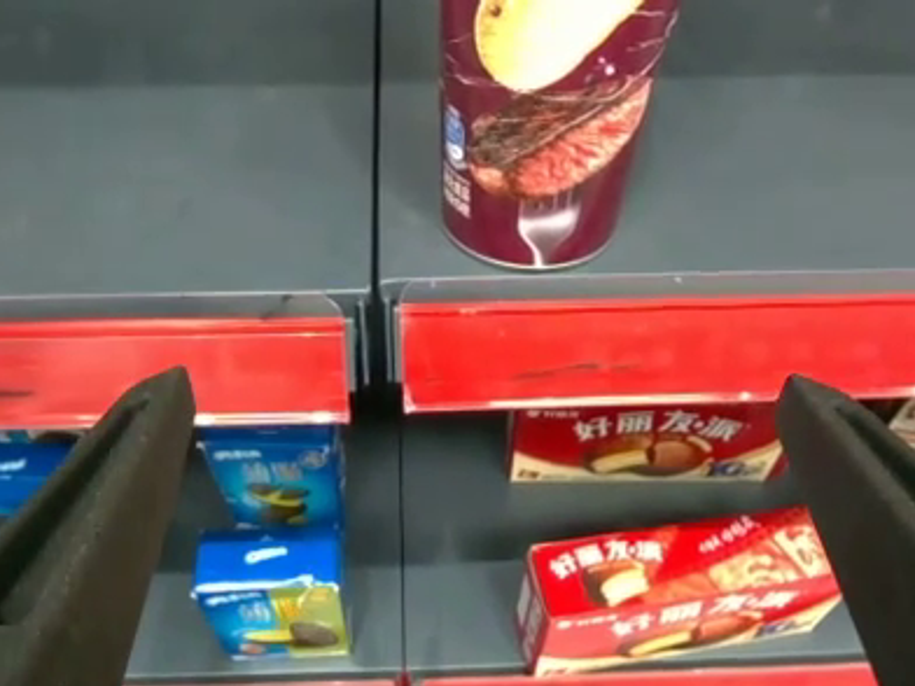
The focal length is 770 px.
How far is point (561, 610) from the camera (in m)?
0.492
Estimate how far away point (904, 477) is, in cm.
9.8
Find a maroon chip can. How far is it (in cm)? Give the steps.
Pixel: (552, 129)
Edge pixels: (444, 135), (638, 135)
Apparent span = 638 - 444 = 194 px
True span ≈ 5.9 cm
Depth = focal length × true span / apparent span = 770 × 5.9 / 194 = 23.4 cm
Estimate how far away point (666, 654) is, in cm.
56.4
